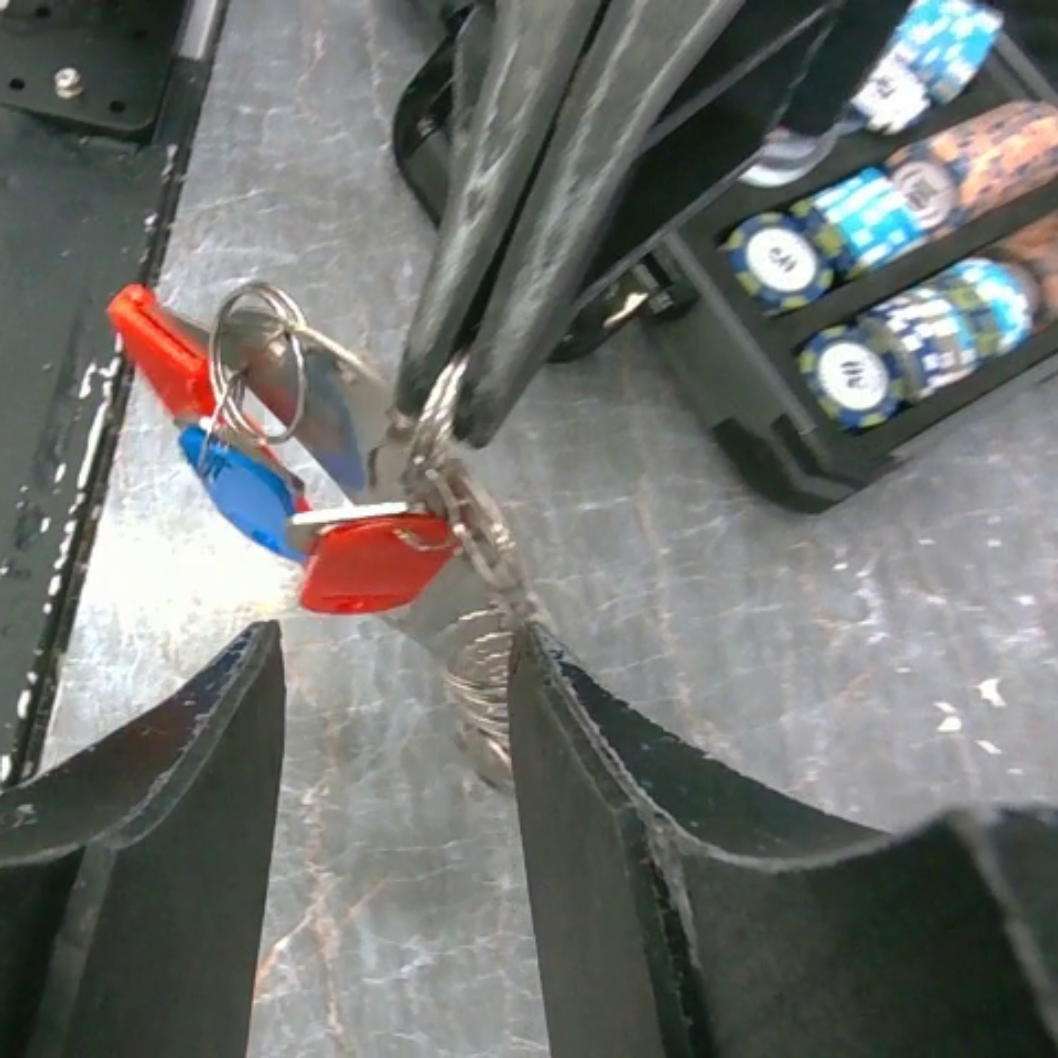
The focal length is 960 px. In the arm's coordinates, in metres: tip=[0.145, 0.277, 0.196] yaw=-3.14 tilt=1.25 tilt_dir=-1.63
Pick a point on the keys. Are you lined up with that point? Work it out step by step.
Keys: pixel (369, 563)
Spot straight below the gripper: (295, 771)
Offset right in the picture ≈ -0.004 m
Offset up in the picture ≈ 0.014 m
Picture right, in the arm's axes = (cos(yaw), sin(yaw)) = (cos(-3.14), sin(-3.14)) = (-1.000, -0.002)
Picture up, in the arm's axes = (-sin(yaw), cos(yaw)) = (0.002, -1.000)
Move = offset right × picture right + offset up × picture up = -0.004 × (-1.000, -0.002) + 0.014 × (0.002, -1.000) = (0.004, -0.014) m
Target = tip + move = (0.145, 0.277) + (0.004, -0.014) = (0.149, 0.263) m
Distance to move = √(0.004² + (-0.014)²) = 0.015 m
Lined up (within 0.02 m)? 0.015 < 0.02, so yes
